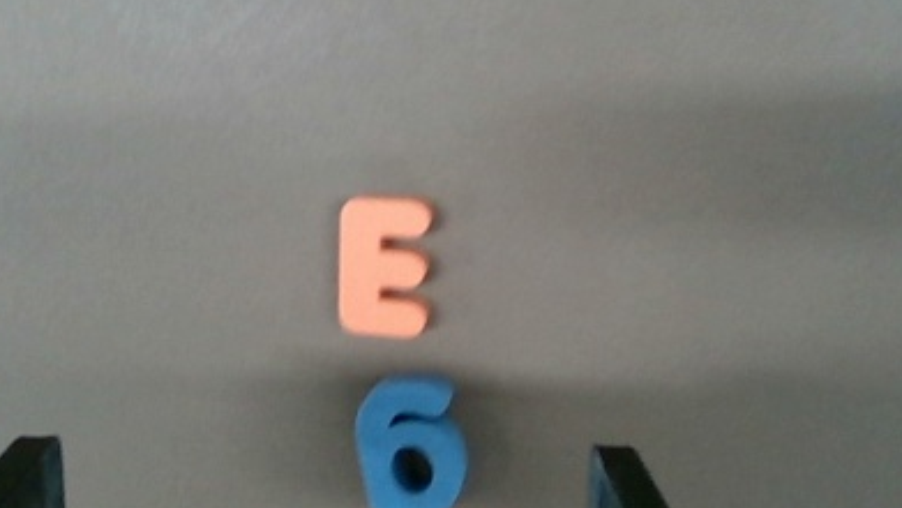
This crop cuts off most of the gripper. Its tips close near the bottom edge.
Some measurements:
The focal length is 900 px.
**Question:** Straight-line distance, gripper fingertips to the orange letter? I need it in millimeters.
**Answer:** 55 mm

